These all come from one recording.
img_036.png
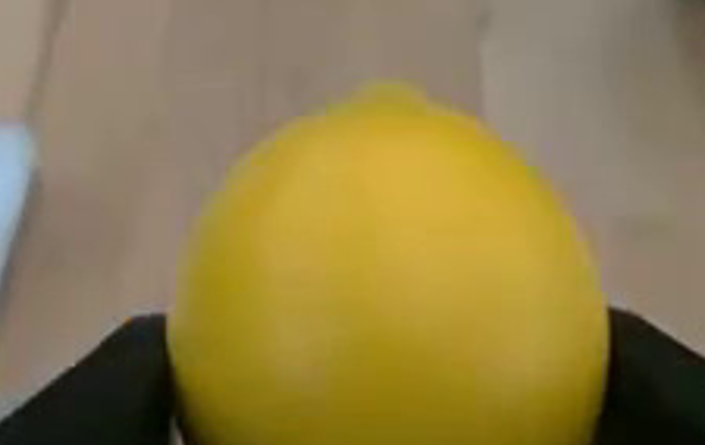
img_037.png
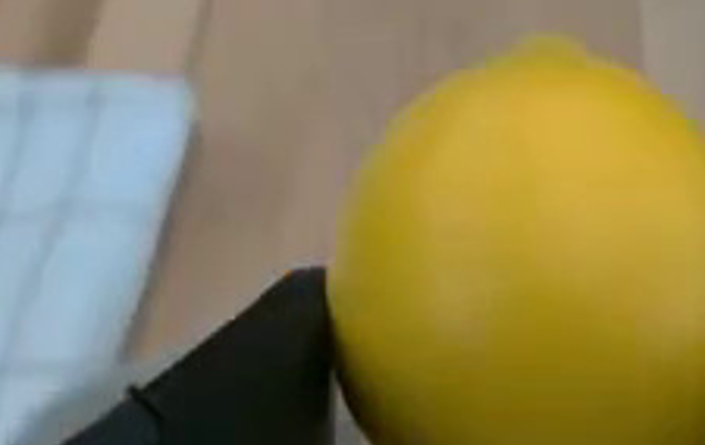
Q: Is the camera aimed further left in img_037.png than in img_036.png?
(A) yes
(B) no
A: (A) yes
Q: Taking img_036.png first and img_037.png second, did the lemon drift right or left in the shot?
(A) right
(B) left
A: (A) right
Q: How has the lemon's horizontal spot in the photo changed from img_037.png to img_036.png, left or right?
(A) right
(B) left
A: (B) left
